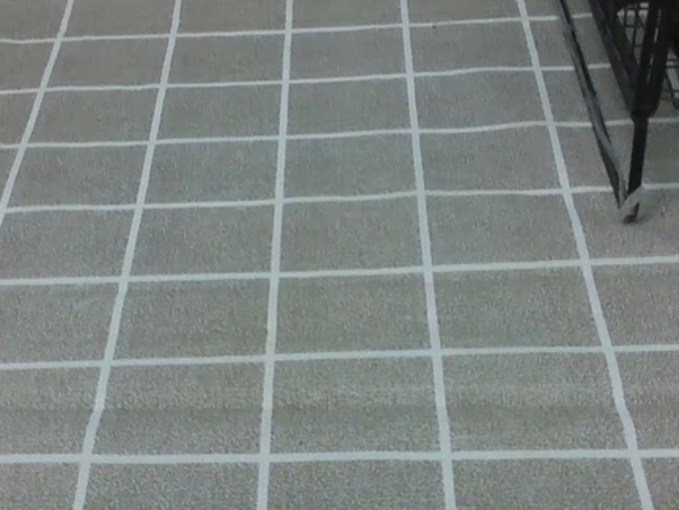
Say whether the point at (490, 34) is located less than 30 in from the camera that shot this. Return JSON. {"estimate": true}
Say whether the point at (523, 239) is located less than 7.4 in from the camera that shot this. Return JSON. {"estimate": false}
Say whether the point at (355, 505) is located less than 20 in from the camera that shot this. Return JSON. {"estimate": true}
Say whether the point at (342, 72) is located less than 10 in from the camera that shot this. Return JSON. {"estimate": false}
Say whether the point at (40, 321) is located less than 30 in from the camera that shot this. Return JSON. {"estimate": true}
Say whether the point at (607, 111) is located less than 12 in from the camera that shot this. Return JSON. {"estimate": false}
